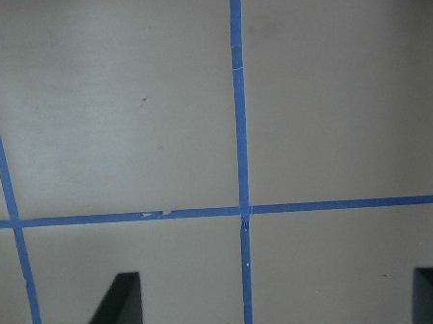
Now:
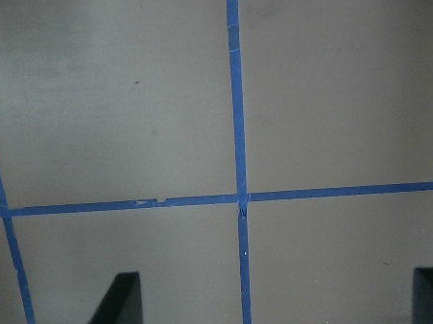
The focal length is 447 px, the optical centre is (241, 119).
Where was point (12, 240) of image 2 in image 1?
[22, 250]
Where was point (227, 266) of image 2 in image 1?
[229, 276]
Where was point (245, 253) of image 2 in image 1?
[247, 264]
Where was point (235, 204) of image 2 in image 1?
[238, 217]
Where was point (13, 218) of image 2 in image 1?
[24, 229]
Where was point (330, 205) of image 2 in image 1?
[330, 218]
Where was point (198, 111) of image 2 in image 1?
[202, 127]
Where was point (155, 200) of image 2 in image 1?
[160, 213]
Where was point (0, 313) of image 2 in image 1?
[9, 322]
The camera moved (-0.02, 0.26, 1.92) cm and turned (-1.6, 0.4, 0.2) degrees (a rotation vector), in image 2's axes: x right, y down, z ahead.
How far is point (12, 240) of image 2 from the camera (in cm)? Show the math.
Match in image 1: (22, 250)
Lens distortion: small
Corrected for the turn = (22, 250) rotated by (1.6, -0.4, -0.2) degrees = (20, 238)
Disparity in x = 20 − 12 = 8 px, too small to triangulate
Depth by eye ≈ 47.3 cm
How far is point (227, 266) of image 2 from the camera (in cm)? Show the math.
Match in image 1: (229, 276)
Lens distortion: small
Corrected for the turn = (229, 276) rotated by (1.6, -0.4, -0.2) degrees = (227, 262)
Disparity in y = 262 − 266 = -4 px, too small to triangulate
Depth by eye ≈ 49.4 cm
